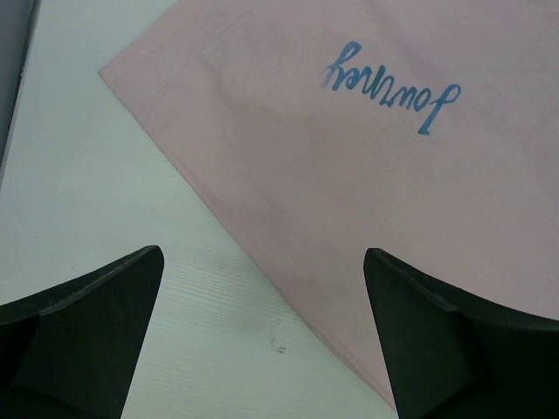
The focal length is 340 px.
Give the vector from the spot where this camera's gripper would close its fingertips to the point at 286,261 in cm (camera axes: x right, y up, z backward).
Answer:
(1.6, -2.5, -16.1)

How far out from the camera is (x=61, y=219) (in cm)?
30.8

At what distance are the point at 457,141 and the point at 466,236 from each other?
87 millimetres

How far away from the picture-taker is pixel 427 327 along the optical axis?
0.289 ft

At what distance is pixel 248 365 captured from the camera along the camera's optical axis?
31.7 centimetres

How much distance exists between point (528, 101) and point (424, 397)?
0.326 m

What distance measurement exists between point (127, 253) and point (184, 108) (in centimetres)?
14.1

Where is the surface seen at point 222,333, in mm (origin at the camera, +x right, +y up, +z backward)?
(-49, -109, -315)

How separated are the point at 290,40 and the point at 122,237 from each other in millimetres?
233

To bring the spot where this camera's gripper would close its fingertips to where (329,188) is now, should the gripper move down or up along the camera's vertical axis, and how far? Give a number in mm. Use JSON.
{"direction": "up", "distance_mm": 41}

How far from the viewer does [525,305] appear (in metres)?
0.315

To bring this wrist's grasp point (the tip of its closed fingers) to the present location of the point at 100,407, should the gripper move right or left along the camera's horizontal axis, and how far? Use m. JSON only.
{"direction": "left", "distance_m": 0.046}

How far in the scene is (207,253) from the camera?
0.311 m

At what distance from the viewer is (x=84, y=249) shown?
1.017 feet

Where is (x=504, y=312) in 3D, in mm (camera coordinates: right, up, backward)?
(52, -22, -77)

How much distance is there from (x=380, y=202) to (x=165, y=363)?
9.75 inches

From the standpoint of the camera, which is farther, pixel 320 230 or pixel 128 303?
pixel 320 230

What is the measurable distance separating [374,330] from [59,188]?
316 mm

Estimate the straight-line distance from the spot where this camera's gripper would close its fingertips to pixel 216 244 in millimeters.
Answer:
169

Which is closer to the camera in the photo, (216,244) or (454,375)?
(454,375)

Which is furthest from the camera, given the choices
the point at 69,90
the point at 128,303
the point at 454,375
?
the point at 69,90

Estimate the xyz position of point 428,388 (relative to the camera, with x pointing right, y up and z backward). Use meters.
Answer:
(0.040, -0.045, -0.088)

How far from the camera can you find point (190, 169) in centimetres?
30.6

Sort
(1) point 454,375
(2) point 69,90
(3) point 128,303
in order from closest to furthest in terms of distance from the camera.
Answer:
(1) point 454,375, (3) point 128,303, (2) point 69,90

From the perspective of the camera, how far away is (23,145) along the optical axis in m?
0.305

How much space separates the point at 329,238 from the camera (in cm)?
31.0

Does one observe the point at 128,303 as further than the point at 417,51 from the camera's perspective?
No
